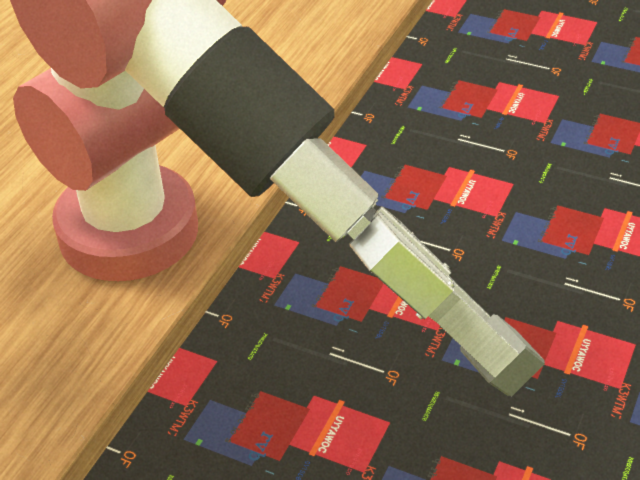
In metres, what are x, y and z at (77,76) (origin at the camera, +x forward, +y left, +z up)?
(0.629, 0.142, 0.095)

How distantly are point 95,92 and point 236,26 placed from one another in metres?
0.169

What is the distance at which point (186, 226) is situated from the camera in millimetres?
860

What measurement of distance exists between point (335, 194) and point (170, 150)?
1.359ft

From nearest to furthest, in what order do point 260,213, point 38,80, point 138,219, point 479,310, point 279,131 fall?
point 279,131
point 479,310
point 38,80
point 138,219
point 260,213

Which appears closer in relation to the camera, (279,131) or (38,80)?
(279,131)

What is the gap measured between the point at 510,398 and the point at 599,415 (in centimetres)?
13.8

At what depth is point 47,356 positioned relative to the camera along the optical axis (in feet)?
2.637

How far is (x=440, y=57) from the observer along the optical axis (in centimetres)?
239.6

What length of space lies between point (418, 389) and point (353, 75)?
794mm

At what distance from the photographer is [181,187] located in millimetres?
885

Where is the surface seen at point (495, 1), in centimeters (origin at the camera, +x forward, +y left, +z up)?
(255.6, -41.6, 56.6)

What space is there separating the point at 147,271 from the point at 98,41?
0.965 feet

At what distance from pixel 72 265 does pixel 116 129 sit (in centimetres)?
14.7

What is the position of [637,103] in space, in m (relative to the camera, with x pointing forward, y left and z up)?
(2.250, -0.663, 0.285)

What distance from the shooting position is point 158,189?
851mm

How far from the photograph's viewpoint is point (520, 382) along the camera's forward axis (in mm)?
636

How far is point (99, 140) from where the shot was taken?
0.760m

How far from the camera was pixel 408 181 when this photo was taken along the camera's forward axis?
2.095m

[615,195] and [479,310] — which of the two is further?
[615,195]

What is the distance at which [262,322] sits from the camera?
72.50 inches

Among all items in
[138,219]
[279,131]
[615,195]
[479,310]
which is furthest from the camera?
[615,195]
